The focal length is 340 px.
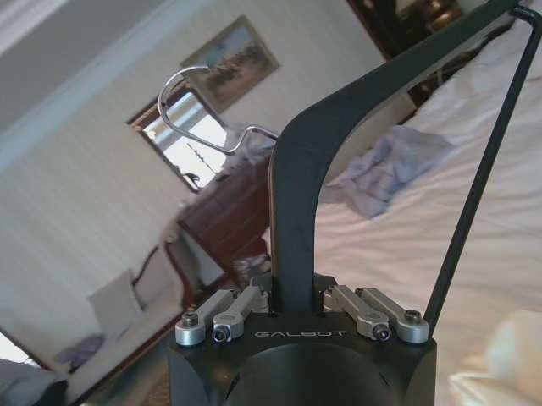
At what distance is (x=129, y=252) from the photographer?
10.760 ft

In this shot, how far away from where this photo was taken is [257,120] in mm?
3336

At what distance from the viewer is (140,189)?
322.0cm

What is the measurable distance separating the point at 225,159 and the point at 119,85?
3.957ft

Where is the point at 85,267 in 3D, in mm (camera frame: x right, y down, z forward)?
(-1812, 583, 3224)

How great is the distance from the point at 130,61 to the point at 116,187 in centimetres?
117.6

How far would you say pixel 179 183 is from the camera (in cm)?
327.4

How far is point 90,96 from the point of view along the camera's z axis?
3037mm

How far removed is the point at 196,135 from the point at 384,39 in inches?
82.19

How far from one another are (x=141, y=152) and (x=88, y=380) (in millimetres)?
2031

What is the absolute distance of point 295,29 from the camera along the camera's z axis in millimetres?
3274

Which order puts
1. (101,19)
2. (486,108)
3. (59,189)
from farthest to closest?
(59,189) → (101,19) → (486,108)

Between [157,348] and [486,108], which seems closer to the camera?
[486,108]

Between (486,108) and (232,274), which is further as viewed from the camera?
(232,274)

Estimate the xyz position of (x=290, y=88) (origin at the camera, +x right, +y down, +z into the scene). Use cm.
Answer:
(17.9, -119.6, 334.7)

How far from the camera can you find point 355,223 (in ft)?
3.639

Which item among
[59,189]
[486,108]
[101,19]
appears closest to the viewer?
[486,108]

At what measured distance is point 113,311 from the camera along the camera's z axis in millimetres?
3131

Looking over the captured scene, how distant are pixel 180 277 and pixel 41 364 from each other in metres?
1.840

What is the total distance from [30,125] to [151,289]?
1842mm

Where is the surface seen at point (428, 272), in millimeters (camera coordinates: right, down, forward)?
(318, 133, 677)

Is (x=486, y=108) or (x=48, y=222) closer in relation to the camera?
(x=486, y=108)

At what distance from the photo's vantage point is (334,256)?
101.7 cm
